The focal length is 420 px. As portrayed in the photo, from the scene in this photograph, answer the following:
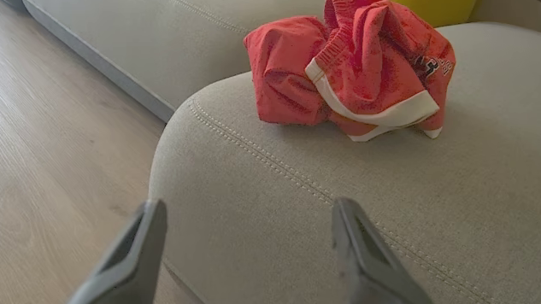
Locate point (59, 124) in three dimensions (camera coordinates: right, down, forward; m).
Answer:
(-0.521, -0.068, 1.012)

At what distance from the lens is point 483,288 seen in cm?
32.8

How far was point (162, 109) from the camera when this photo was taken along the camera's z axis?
100.3 centimetres

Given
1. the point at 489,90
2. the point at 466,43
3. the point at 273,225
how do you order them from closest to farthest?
the point at 273,225, the point at 489,90, the point at 466,43

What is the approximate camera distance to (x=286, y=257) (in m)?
0.406

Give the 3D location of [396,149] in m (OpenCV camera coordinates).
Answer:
(0.127, -0.003, 0.426)

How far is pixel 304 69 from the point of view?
411 millimetres

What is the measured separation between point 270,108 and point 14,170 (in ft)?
2.235

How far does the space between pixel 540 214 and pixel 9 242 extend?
2.501 ft

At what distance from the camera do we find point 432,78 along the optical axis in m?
0.424

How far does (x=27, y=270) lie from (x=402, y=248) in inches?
23.41

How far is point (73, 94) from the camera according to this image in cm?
114.6

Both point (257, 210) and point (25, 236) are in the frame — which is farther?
point (25, 236)

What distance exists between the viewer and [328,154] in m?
0.417

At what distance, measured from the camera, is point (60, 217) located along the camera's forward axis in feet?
2.487

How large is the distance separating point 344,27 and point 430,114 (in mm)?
123

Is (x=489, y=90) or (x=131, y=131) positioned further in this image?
(x=131, y=131)

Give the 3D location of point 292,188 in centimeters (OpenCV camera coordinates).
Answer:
(2.1, 3.5, 40.5)

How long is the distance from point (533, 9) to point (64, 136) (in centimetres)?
129.4

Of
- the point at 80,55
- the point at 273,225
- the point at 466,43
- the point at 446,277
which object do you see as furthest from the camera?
the point at 80,55

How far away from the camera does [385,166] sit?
406 mm

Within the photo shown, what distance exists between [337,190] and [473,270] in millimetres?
130
